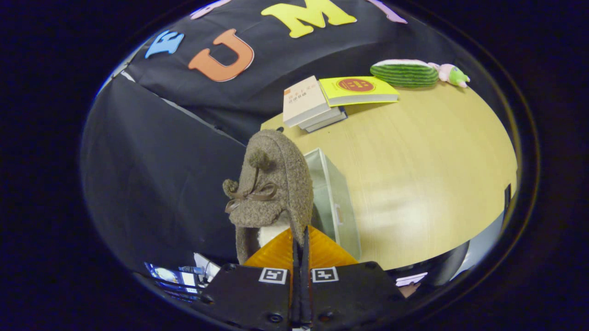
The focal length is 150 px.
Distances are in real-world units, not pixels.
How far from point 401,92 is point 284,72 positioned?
51.1 centimetres

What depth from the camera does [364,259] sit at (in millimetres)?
274

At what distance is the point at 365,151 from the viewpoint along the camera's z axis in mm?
401

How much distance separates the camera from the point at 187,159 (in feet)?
2.23

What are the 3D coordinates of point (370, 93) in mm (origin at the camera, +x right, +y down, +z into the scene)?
(225, -287, 386)

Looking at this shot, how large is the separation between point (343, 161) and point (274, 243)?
367 mm

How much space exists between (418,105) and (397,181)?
328mm

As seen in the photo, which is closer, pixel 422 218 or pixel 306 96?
pixel 422 218

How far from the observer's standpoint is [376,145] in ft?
1.27

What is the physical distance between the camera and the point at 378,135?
1.292ft

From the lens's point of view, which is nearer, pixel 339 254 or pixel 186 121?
pixel 339 254

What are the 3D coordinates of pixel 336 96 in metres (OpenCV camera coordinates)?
(0.112, -0.263, 0.402)

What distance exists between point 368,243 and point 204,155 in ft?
3.06

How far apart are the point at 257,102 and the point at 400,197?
2.608 feet

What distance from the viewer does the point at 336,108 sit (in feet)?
1.43

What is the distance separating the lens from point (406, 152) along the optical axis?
0.33 metres

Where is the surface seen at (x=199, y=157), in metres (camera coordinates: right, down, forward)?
(-0.594, -0.094, 0.742)

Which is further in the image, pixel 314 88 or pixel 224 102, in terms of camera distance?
pixel 224 102

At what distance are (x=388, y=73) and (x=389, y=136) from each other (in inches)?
11.64

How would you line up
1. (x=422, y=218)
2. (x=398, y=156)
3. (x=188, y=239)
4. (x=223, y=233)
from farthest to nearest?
(x=223, y=233)
(x=188, y=239)
(x=398, y=156)
(x=422, y=218)

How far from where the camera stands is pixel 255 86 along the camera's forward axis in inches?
24.09

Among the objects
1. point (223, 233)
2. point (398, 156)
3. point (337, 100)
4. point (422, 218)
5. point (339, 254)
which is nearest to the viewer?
point (339, 254)
